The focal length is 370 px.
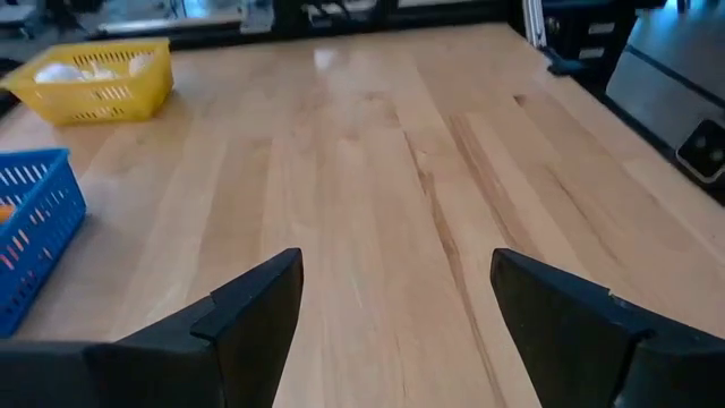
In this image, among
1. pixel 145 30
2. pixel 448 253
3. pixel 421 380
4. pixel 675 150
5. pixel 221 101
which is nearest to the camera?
pixel 421 380

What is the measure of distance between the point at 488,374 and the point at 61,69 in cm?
52.6

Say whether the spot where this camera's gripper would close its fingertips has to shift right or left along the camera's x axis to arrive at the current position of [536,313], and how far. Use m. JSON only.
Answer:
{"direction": "right", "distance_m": 0.030}

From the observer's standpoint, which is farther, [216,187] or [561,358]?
[216,187]

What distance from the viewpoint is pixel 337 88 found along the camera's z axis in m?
0.47

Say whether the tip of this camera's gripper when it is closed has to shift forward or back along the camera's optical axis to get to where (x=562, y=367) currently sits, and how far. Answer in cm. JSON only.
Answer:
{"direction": "back", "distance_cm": 3.4}

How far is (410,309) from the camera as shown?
0.24 metres

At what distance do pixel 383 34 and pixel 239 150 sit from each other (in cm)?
35.6

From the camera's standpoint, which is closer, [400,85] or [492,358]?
[492,358]

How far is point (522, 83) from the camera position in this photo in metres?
0.46

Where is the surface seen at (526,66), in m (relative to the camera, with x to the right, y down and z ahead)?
(0.218, -0.192, 0.495)

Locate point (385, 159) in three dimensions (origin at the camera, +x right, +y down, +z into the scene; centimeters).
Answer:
(2.0, -4.7, 35.8)

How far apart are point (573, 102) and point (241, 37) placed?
19.56 inches

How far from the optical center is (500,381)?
0.21m

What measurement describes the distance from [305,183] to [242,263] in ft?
0.32

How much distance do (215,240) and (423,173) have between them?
188 millimetres

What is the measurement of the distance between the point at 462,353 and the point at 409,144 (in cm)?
21.8

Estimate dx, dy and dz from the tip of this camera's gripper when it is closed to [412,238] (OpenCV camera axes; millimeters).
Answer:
(27, 5, 175)

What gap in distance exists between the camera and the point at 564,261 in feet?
0.86

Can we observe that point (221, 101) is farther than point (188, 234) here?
Yes

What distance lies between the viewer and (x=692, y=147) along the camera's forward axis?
0.31 meters

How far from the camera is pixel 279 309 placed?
8.5cm

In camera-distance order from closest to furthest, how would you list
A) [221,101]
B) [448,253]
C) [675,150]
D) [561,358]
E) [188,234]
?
1. [561,358]
2. [448,253]
3. [188,234]
4. [675,150]
5. [221,101]

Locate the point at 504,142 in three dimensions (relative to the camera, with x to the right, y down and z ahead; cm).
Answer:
(14.1, -6.7, 37.1)

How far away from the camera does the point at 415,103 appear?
0.43m

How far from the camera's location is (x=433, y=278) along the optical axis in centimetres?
25.7

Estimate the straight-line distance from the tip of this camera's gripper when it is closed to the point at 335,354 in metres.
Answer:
0.13
